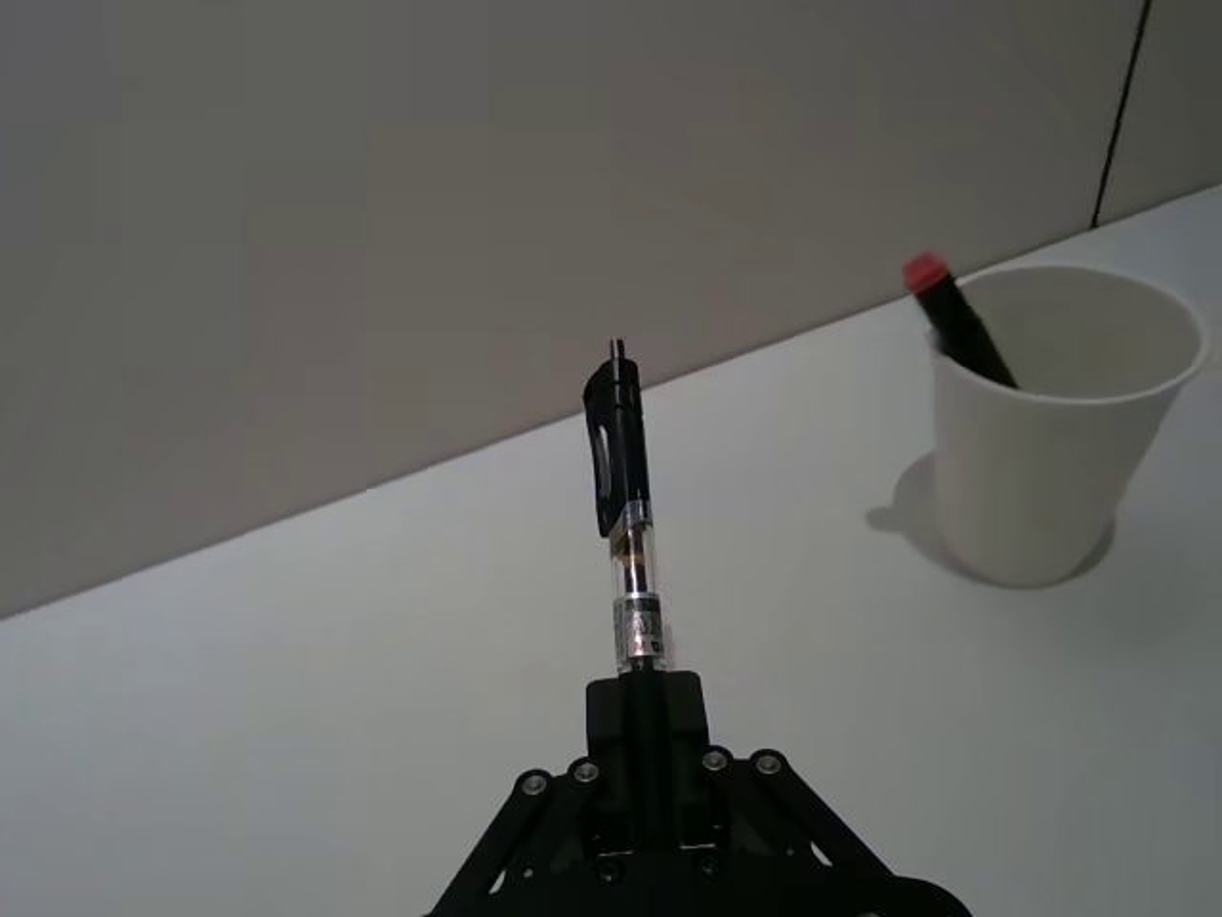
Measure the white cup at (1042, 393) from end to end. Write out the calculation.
Real size ~ 12.5 cm
Endpoints: (951, 550), (1112, 274)
Size in pixels = sqrt((1112 - 951)**2 + (550 - 274)**2) = 320 px
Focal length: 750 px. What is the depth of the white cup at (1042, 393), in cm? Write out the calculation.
Depth = focal length * real size / size in pixels = 750 * 12.5 / 320 = 29.3 cm
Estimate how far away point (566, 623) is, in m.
0.341
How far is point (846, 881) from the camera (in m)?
0.117
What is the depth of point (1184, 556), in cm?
31.2
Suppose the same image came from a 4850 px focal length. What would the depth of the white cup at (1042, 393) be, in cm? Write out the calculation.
Depth = focal length * real size / size in pixels = 4850 * 12.5 / 320 = 189.5 cm
